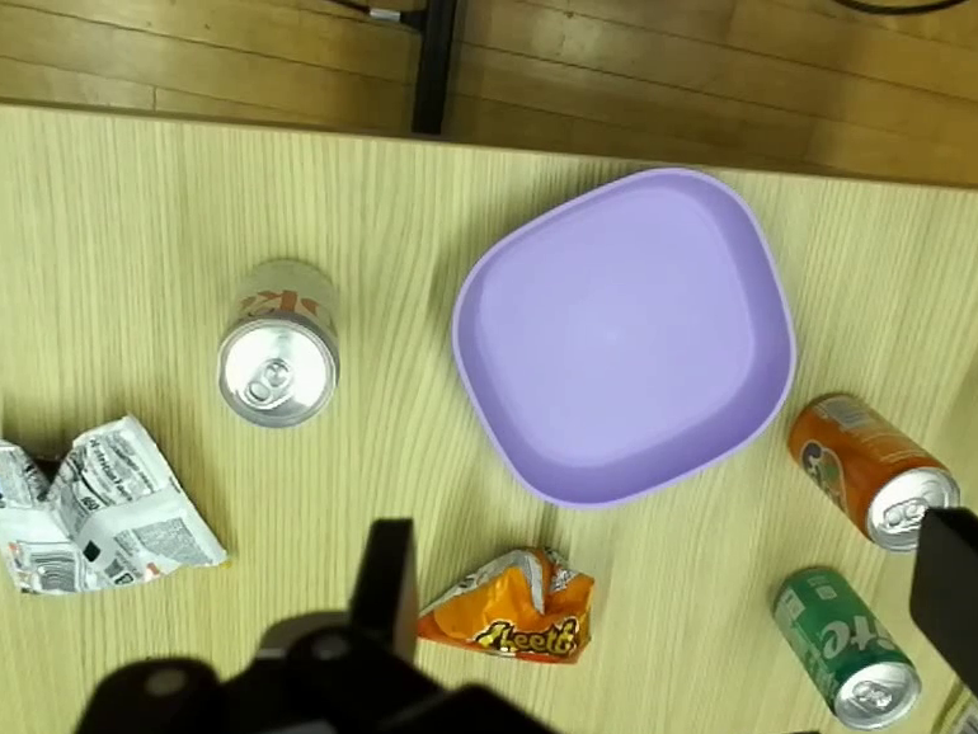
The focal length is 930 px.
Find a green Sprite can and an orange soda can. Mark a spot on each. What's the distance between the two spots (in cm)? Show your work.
Green Sprite can: at (844, 647), depth: about 56.9 cm
Orange soda can: at (859, 459), depth: about 51.6 cm
Gap across the image: about 11.5 cm
Depth gap = 56.9 - 51.6 = 5.3 cm
Total distance = sqrt(gap across the image^2 + depth gap^2) = sqrt(11.5^2 + 5.3^2) = 12.7 cm
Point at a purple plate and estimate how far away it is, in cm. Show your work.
Location: (624, 335)
Edge pixels: (475, 409), (775, 270)
Apparent size = sqrt((775 - 475)^2 + (409 - 270)^2) = 331 px
Real size: about 18.5 cm
Distance from the camera = focal length * real size / apparent size = 930 * 18.5 / 331 = 52.0 cm
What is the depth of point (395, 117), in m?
1.180
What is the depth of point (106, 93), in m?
1.133
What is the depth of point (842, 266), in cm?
54.6
